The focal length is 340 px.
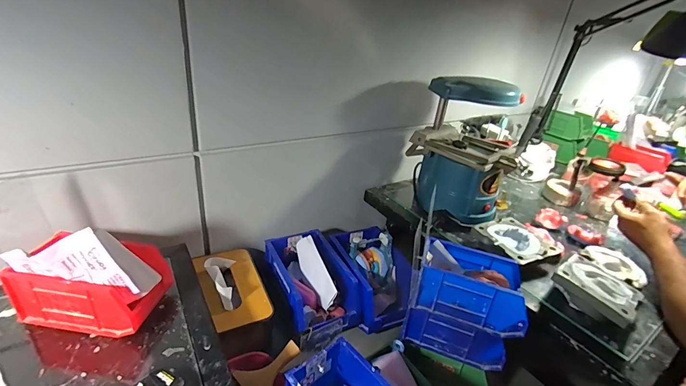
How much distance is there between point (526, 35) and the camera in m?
1.055

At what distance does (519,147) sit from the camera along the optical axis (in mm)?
1124

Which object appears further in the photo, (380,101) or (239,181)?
(380,101)

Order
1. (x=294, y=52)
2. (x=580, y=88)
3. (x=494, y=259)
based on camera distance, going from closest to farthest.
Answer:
(x=494, y=259) → (x=294, y=52) → (x=580, y=88)

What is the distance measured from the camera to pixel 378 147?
0.915m

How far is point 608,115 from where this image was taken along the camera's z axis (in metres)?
1.452

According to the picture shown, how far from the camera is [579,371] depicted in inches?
28.18

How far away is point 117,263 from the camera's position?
44.4 cm

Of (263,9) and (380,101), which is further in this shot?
(380,101)

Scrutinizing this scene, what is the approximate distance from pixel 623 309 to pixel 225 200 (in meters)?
0.728

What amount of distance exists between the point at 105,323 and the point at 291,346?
0.949 ft

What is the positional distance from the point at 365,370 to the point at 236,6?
645 mm

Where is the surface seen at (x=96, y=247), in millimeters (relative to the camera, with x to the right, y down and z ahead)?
(-308, 68, 429)

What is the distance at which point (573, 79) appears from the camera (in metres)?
1.296

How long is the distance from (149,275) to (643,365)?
28.24 inches

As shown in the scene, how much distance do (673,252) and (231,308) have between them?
2.649 ft

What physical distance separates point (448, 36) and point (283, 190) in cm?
60.2

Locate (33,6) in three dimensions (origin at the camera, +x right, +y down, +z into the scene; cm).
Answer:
(-39.4, -23.7, 43.6)

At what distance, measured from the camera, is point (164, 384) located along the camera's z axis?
395mm

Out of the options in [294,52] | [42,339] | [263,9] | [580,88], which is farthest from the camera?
[580,88]

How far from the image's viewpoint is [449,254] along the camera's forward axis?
59.2 centimetres

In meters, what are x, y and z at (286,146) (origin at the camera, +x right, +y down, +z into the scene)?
(-0.127, -0.106, 0.778)

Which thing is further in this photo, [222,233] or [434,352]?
[222,233]
